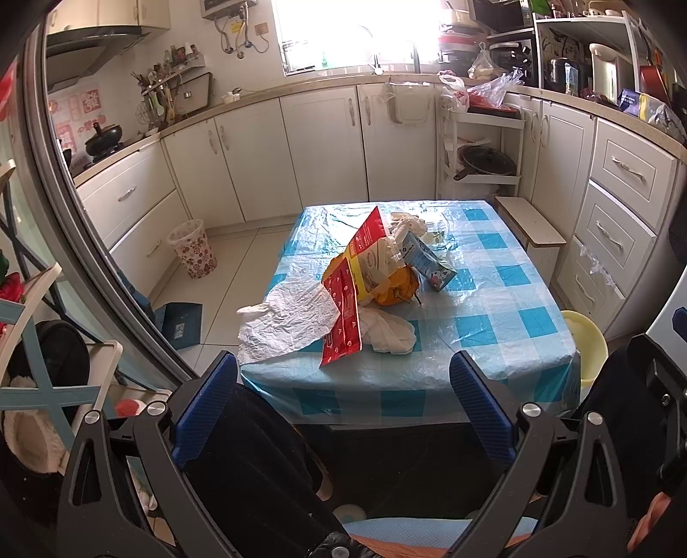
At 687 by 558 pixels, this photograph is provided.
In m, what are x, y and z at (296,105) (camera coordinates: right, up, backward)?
(-0.212, 0.820, -1.044)

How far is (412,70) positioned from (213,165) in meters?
1.329

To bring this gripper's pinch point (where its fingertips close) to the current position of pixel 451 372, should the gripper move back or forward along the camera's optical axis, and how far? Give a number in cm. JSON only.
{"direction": "back", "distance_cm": 2.3}

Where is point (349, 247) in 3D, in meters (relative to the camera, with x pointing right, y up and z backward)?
(0.012, 0.046, -0.388)

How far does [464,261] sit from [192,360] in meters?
0.968

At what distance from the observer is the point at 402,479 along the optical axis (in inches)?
19.72

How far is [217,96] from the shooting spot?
136.5cm

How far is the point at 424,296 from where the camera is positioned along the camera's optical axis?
0.401 metres

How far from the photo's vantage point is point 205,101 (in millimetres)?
1296

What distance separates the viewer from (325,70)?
1317mm

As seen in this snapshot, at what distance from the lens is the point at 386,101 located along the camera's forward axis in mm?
998

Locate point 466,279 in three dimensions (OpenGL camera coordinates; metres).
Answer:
(0.212, 0.000, -0.416)

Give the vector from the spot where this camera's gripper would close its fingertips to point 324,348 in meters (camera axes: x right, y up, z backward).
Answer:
(-0.023, -0.058, -0.213)

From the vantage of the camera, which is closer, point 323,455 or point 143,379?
point 143,379

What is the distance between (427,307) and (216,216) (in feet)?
4.766

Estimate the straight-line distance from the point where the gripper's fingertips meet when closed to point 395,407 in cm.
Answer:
22.3

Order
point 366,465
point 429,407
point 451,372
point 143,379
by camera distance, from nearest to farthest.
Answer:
point 451,372
point 429,407
point 143,379
point 366,465

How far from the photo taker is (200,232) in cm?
115.9

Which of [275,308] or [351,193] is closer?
[275,308]

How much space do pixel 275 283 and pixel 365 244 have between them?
0.657 ft

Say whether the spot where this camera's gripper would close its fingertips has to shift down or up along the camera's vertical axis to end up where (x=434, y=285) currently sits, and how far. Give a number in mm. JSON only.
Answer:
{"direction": "up", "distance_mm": 25}

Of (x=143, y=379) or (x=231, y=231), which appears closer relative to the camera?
(x=143, y=379)

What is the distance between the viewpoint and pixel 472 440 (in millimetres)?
539

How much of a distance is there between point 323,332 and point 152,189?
1357 mm

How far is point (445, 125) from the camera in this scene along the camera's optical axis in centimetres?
98.6

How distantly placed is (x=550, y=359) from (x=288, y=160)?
1.327 metres

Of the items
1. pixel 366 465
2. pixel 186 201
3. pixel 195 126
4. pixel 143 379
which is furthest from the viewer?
pixel 186 201
